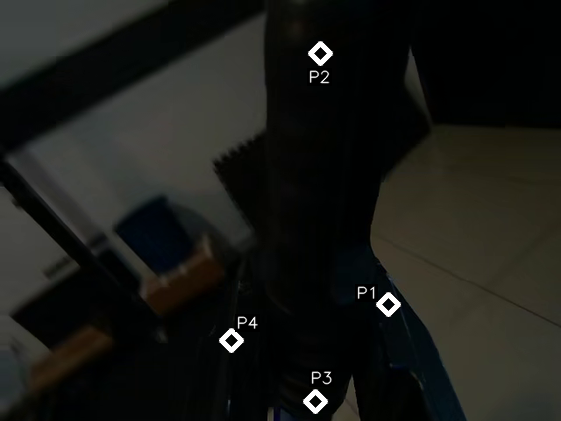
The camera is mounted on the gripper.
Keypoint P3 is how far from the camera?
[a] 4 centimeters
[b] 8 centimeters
[b] 8 centimeters
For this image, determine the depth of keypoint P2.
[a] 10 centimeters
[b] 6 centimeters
[b] 6 centimeters
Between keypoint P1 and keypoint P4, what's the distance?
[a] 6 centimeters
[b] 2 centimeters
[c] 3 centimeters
[c] 3 centimeters
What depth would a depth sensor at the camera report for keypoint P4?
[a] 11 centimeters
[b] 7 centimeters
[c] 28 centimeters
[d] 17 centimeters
[b] 7 centimeters
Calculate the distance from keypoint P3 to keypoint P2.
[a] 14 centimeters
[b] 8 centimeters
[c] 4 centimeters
[b] 8 centimeters
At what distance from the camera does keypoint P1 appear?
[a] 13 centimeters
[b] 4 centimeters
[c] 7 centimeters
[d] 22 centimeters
[c] 7 centimeters
